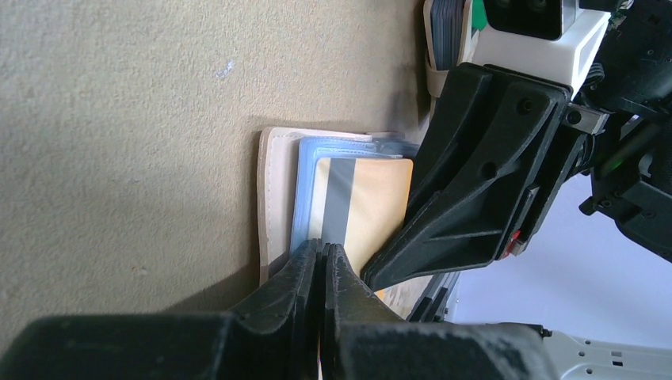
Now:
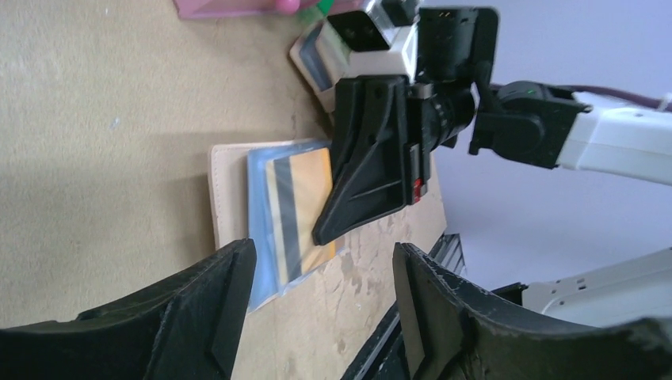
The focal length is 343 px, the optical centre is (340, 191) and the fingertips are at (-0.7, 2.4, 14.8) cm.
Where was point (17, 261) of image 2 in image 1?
[50, 306]
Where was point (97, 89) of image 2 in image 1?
[216, 4]
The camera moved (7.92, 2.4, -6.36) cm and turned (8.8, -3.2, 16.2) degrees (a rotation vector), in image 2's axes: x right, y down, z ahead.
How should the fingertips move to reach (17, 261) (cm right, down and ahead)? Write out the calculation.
Match in image 1: (50, 306)
Lens distortion: small
With the camera's turn undone = (50, 306) rotated by (-8.8, 3.2, -16.2) degrees = (111, 440)
Disparity in y = 440 - 261 = 179 px
Pixels from centre = 440 - 191 = 249 px
Depth = (focal length * move down - pixels from centre * move ahead) / disparity = (343 * 2.4 - 249 * (-6.36)) / 179 = (823.2 - (-1583.64)) / 179 = 2406.84 / 179 = 13.4 cm
Right of the camera: about -12.8 cm
Down from the camera: about 2.8 cm
Offset = (right, down, depth) - fingertips = (-12.8, 2.8, 13.4) - (-0.7, 2.4, 14.8) = (-12.1, 0.4, -1.4) cm
Would the fingertips close on that exact spot? no
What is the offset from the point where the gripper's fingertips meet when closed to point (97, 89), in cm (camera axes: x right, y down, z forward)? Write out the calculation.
Match in image 1: (216, 4)
Lens distortion: small
With the camera's turn undone = (216, 4) rotated by (-8.8, 3.2, -16.2) degrees = (207, 105)
Disparity in x = 207 - 97 = 110 px
Pixels from centre = 207 - 340 = -133 px
Depth = (focal length * move right - pixels from centre * move ahead) / disparity = (343 * 7.92 - (-133) * (-6.36)) / 110 = (2716.56 - 845.88) / 110 = 1870.68 / 110 = 17.0 cm
Right of the camera: about -12.2 cm
Down from the camera: about -5.2 cm
Offset = (right, down, depth) - fingertips = (-12.2, -5.2, 17.0) - (-0.7, 2.4, 14.8) = (-11.5, -7.6, 2.2) cm
Would the fingertips close on that exact spot? no
